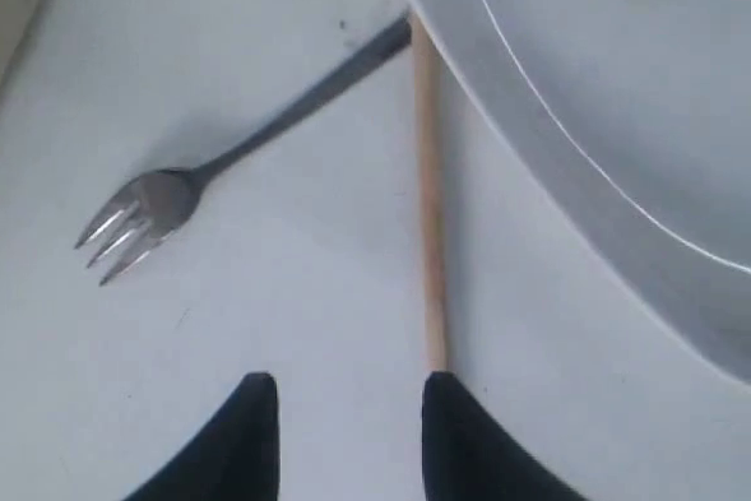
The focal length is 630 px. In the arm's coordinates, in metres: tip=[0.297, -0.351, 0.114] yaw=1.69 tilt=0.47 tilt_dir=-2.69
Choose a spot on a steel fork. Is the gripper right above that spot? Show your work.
Steel fork: at (140, 217)
Where the gripper would land: (388, 372)
Gap right in the image ≈ -0.087 m
Gap up in the image ≈ 0.052 m
Image right, in the arm's axes = (cos(yaw), sin(yaw)) = (cos(1.69), sin(1.69)) = (-0.119, 0.993)
Image up, in the arm's axes = (-sin(yaw), cos(yaw)) = (-0.993, -0.119)
Move = gap right × image right + gap up × image up = -0.087 × (-0.119, 0.993) + 0.052 × (-0.993, -0.119) = (-0.041, -0.093) m
Target = tip + move = (0.297, -0.351) + (-0.041, -0.093) = (0.256, -0.444) m
Distance to move = √((-0.041)² + (-0.093)²) = 0.102 m
Lined up (within 0.02 m)? 0.102 ≥ 0.02, so no
